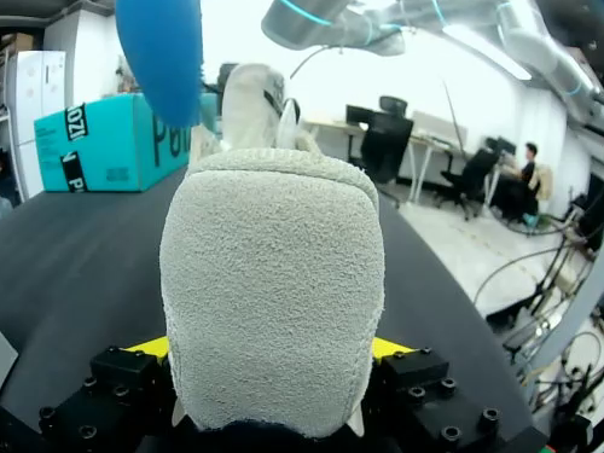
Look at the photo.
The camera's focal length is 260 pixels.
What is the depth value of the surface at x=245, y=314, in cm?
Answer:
5.9 cm.
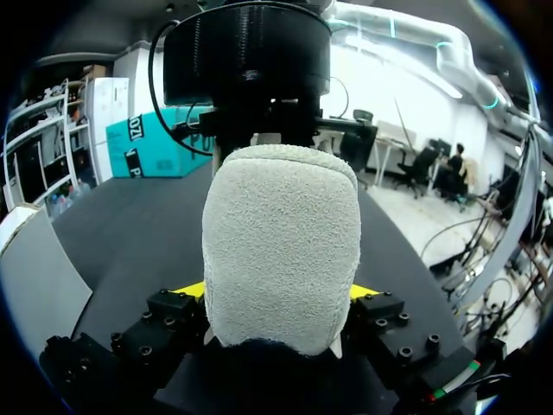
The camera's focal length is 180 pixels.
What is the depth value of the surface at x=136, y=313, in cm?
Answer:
10.0 cm.
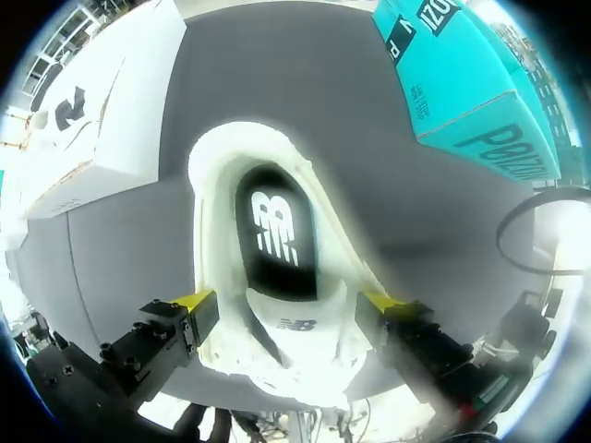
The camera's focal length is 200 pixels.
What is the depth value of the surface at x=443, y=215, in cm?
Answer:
19.6 cm.
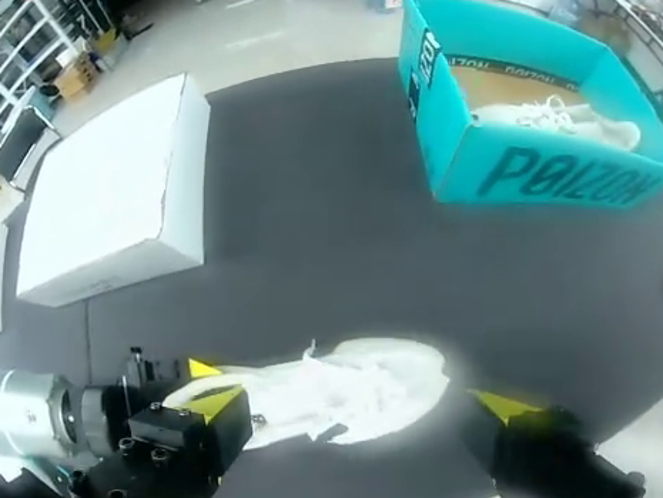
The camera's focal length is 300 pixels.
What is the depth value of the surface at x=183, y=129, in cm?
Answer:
35.4 cm.
